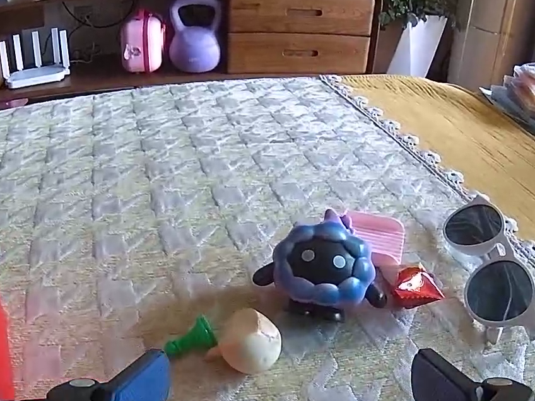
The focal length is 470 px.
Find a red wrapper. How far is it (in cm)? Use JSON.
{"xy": [414, 286], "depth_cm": 23.7}
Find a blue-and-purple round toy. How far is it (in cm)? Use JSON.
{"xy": [325, 267], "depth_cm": 21.8}
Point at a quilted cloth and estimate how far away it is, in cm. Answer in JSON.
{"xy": [146, 176], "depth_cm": 34.7}
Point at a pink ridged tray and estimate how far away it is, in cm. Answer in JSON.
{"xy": [385, 229], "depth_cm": 30.5}
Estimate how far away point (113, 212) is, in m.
0.308
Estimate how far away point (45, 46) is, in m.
1.470
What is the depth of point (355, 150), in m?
0.405
